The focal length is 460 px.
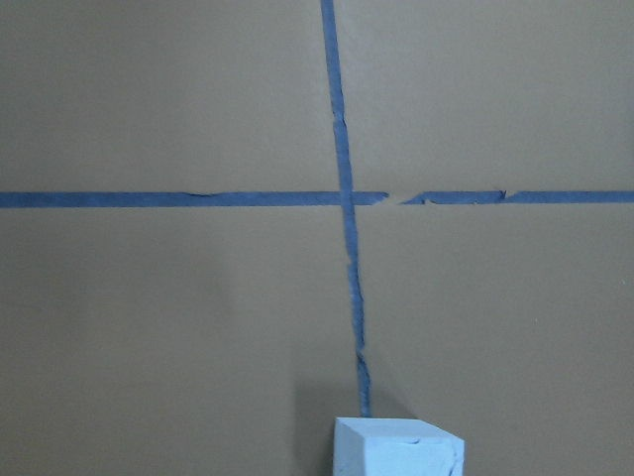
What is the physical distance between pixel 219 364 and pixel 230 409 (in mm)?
28

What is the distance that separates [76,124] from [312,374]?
0.225 m

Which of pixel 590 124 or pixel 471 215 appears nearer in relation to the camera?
pixel 471 215

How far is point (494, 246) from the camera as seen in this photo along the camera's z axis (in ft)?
1.144

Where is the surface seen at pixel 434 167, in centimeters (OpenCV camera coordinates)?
(8.9, -5.6, 35.0)

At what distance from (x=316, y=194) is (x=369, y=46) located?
5.09 inches

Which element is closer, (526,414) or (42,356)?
(42,356)

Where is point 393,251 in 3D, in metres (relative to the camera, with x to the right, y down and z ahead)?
(0.055, 0.008, 0.331)

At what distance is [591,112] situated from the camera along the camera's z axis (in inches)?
15.51

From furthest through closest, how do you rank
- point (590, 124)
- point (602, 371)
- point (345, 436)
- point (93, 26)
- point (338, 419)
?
point (590, 124) → point (602, 371) → point (93, 26) → point (338, 419) → point (345, 436)

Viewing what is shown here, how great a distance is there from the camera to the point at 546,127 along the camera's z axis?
14.95 inches

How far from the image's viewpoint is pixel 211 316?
0.297 metres

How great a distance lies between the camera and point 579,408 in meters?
0.339

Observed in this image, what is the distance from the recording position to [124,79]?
313 millimetres

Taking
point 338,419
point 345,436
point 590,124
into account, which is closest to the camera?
point 345,436

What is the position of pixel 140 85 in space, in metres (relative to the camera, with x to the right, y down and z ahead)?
(-0.121, -0.106, 0.314)

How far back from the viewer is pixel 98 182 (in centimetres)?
29.7

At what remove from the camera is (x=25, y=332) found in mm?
273

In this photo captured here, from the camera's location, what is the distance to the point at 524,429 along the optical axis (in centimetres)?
32.7

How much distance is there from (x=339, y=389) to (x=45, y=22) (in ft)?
1.035

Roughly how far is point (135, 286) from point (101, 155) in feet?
0.292

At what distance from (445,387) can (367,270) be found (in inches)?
3.84

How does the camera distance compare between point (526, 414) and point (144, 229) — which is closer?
point (144, 229)
